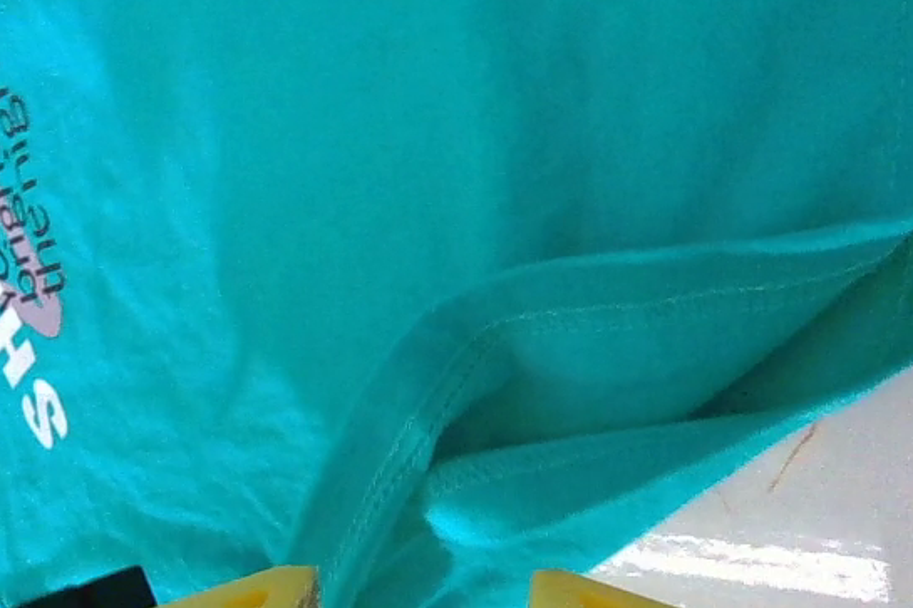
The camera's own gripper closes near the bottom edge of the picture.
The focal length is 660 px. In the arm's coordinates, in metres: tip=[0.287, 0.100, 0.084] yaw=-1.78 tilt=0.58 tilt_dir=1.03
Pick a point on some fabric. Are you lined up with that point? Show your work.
Fabric: at (402, 278)
Where the gripper would land: (543, 479)
Gap right in the image ≈ -0.050 m
Gap up in the image ≈ 0.031 m
Image right, in the arm's axes = (cos(yaw), sin(yaw)) = (cos(-1.78), sin(-1.78)) = (-0.208, -0.978)
Image up, in the arm's axes = (-sin(yaw), cos(yaw)) = (0.978, -0.208)
Move = gap right × image right + gap up × image up = -0.050 × (-0.208, -0.978) + 0.031 × (0.978, -0.208) = (0.041, 0.042) m
Goal = tip + move = (0.287, 0.100) + (0.041, 0.042) = (0.328, 0.142) m
Length of the move = √(0.041² + 0.042²) = 0.059 m
Lined up (within 0.02 m)? 0.059 ≥ 0.02, so no
